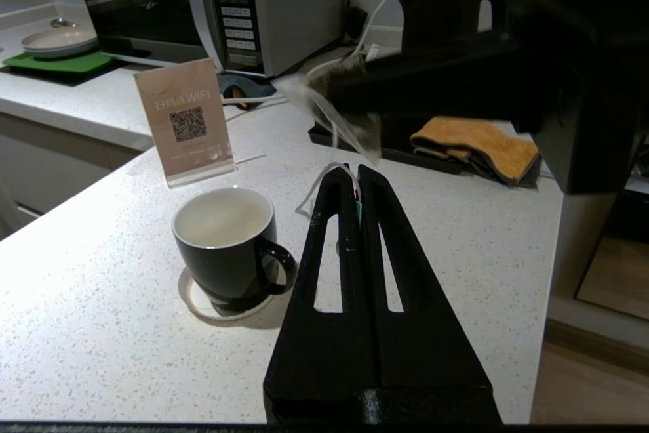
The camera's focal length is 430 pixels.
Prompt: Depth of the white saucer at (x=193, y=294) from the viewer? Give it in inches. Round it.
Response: 17 inches

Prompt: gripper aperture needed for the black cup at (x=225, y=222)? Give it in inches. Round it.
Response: 3 inches

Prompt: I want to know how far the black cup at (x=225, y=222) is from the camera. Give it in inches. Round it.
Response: 16 inches

